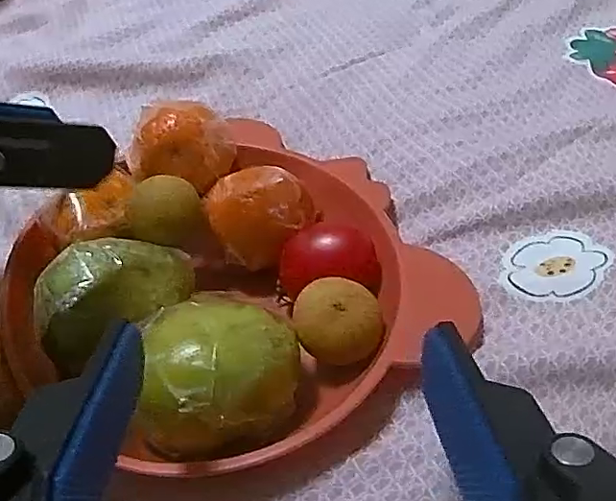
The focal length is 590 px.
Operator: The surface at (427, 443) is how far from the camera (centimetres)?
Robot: 15.1 centimetres.
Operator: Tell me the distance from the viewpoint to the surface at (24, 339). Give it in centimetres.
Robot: Looks like 17.9 centimetres.
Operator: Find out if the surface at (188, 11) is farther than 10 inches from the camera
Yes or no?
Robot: yes
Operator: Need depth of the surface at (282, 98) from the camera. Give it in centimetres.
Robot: Roughly 26.2 centimetres.
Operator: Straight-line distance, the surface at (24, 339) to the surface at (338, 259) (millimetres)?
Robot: My estimate is 108 millimetres.
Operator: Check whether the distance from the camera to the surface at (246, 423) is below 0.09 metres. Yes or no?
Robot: no
